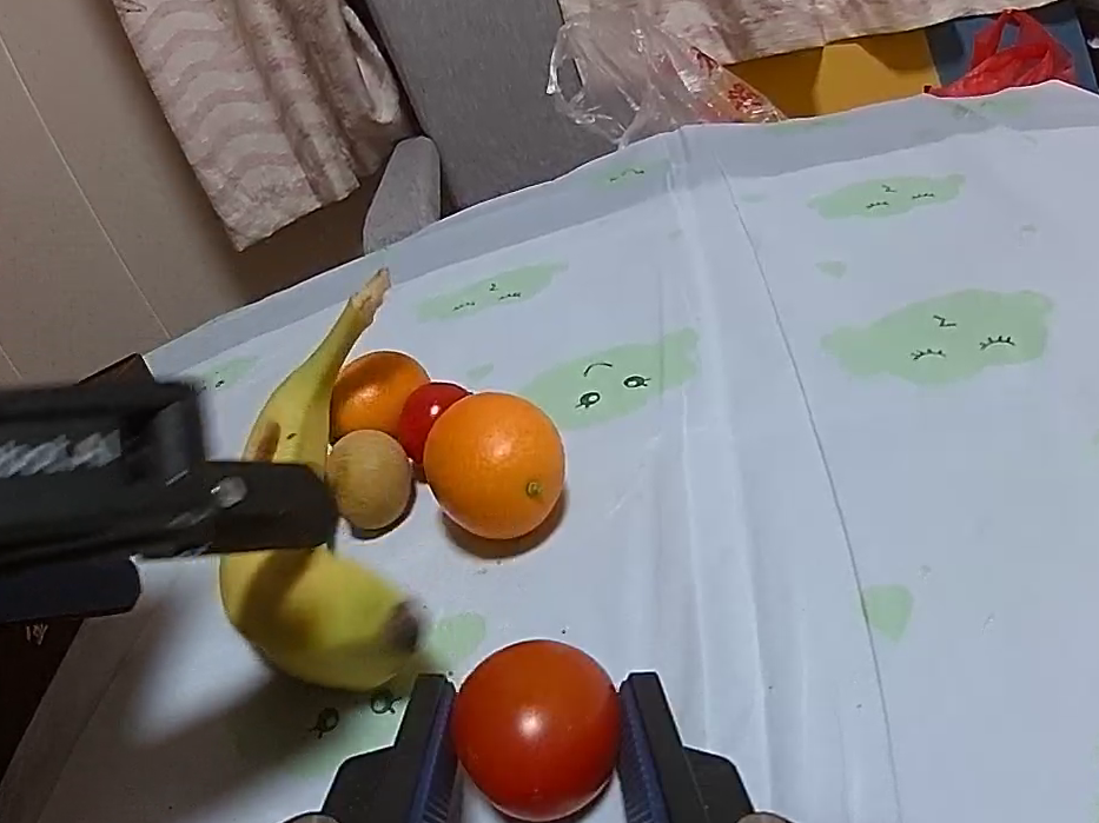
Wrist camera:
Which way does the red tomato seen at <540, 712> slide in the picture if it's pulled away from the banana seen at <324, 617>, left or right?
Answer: right
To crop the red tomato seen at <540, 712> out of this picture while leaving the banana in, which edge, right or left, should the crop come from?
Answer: right
